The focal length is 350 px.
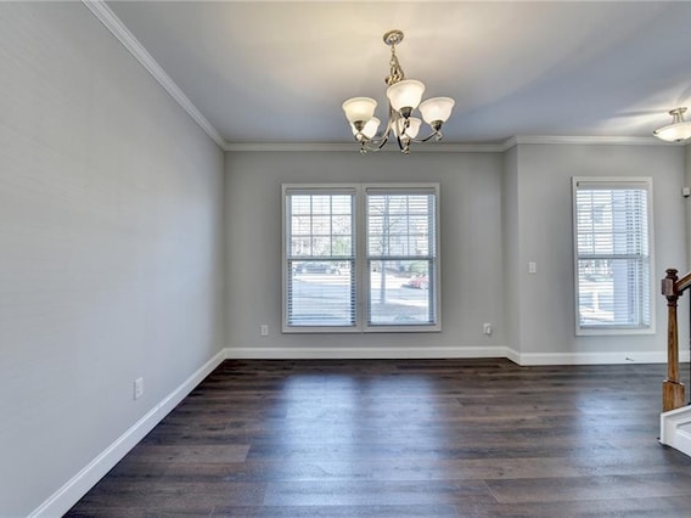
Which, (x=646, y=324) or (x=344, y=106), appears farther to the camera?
(x=646, y=324)

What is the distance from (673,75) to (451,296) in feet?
8.77

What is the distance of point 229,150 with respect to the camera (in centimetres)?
415

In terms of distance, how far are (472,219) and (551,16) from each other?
244 centimetres

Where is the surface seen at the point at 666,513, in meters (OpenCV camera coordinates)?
(1.50, 1.19, 1.66)

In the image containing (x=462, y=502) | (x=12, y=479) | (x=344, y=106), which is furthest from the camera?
(x=344, y=106)

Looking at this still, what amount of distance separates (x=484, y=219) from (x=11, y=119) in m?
4.16

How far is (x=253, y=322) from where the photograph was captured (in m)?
4.19

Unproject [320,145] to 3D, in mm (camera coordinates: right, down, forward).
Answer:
(-294, -1338, 4150)

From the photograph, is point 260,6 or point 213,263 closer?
point 260,6

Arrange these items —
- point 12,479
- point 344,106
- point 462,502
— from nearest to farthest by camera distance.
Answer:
point 12,479 < point 462,502 < point 344,106

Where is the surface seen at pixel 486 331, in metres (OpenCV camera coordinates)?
(1.68, 0.87, 4.24)

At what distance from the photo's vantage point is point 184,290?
302 centimetres

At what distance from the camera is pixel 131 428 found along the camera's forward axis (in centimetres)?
221

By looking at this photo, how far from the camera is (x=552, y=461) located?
2087mm

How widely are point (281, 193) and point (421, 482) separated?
3.24 meters

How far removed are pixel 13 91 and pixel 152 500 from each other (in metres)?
1.93

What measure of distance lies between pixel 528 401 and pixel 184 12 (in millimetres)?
3655

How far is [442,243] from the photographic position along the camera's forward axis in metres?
4.23

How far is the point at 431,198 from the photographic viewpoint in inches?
166

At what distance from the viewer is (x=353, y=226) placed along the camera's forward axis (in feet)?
13.8

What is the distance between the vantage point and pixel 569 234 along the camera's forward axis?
400cm

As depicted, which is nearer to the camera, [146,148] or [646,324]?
[146,148]
